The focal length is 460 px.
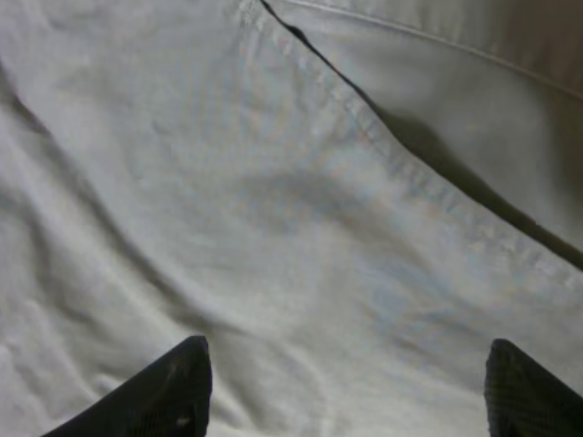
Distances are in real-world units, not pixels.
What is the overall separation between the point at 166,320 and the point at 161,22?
0.124 meters

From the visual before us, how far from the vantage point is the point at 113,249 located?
0.213 meters

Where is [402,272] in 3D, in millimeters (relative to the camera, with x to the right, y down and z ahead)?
(41, 20, 166)

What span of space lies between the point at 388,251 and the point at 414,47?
71 mm

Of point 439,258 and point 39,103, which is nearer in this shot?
point 439,258

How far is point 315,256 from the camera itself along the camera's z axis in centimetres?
17.8

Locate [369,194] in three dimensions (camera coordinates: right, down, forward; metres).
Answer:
(0.028, -0.009, 0.163)

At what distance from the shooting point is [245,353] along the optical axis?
0.202m

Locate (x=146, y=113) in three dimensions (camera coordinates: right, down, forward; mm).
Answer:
(-56, -41, 188)

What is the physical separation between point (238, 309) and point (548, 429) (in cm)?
14.6

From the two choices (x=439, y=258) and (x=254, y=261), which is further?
(x=254, y=261)

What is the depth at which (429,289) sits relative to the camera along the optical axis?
0.164 meters

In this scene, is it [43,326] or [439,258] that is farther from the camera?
[43,326]

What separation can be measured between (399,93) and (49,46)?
0.143m

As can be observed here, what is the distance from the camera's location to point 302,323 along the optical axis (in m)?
0.188

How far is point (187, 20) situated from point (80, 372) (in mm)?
175

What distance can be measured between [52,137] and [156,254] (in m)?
0.066

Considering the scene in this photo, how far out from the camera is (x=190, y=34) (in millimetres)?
172

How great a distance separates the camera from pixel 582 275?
0.471ft

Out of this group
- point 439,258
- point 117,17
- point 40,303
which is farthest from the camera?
point 40,303

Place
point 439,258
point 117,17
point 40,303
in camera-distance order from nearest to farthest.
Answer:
point 439,258, point 117,17, point 40,303

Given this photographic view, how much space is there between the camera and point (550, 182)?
0.459 ft

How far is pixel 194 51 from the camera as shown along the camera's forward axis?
0.569 feet
